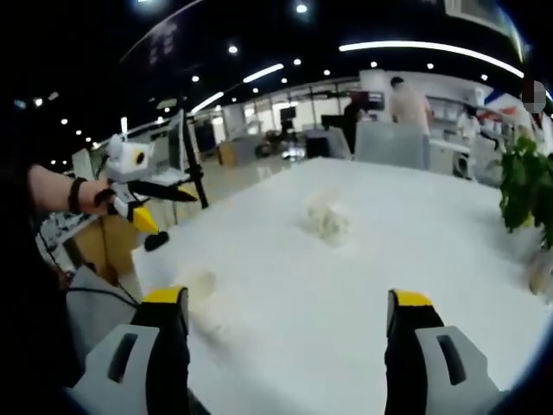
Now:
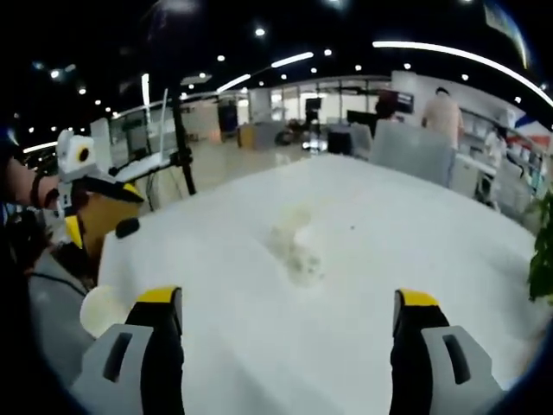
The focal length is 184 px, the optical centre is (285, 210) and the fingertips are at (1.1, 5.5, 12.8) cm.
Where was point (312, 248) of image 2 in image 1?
[343, 214]
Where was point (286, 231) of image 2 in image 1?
[320, 208]
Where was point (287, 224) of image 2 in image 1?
[319, 202]
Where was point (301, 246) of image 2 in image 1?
[336, 213]
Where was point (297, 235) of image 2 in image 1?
[331, 207]
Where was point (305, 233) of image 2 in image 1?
[336, 206]
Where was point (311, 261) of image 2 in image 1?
[345, 223]
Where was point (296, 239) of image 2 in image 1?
[332, 209]
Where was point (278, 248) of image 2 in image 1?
[312, 226]
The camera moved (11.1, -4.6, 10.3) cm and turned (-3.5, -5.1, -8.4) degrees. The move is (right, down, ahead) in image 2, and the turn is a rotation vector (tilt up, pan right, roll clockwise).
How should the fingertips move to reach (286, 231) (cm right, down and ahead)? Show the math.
Same point in image 1: (320, 208)
Lens distortion: small
Without the rotation = (320, 208) rotated by (3.5, 5.1, 8.4) degrees = (338, 203)
Parallax in x = 338 − 286 = 52 px
Pixels from centre = 338 − 285 = 53 px
Depth = (focal length × move right − pixels from centre × move ahead) / parallax = (184 × 11.1 − 53 × 10.3) / 52 = (2042.4 − 545.9) / 52 = 1496.5 / 52 = 28.8 cm
Right of the camera = (x − centre x) × depth / focal length = (286 − 285) × 28.8 / 184 = 0.2 cm
Down from the camera = (y − centre y) × depth / focal length = (231 − 210) × 28.8 / 184 = 3.3 cm
From the fingertips = (right, down, depth) − fingertips = (0.2, 3.3, 28.8) − (1.1, 5.5, 12.8) = (-0.9, -2.2, 16.0) cm
Between the fingers? no
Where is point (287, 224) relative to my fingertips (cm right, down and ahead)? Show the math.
Same point in image 1: (319, 202)
Lens distortion: small
Without the rotation = (319, 202) rotated by (3.5, 5.1, 8.4) degrees = (338, 197)
Parallax in x = 338 − 287 = 51 px
Pixels from centre = 338 − 285 = 53 px
Depth = (focal length × move right − pixels from centre × move ahead) / parallax = (184 × 11.1 − 53 × 10.3) / 51 = (2042.4 − 545.9) / 51 = 1496.5 / 51 = 29.3 cm
Right of the camera = (x − centre x) × depth / focal length = (287 − 285) × 29.3 / 184 = 0.3 cm
Down from the camera = (y − centre y) × depth / focal length = (224 − 210) × 29.3 / 184 = 2.2 cm
From the fingertips = (right, down, depth) − fingertips = (0.3, 2.2, 29.3) − (1.1, 5.5, 12.8) = (-0.8, -3.3, 16.5) cm
Between the fingers? no
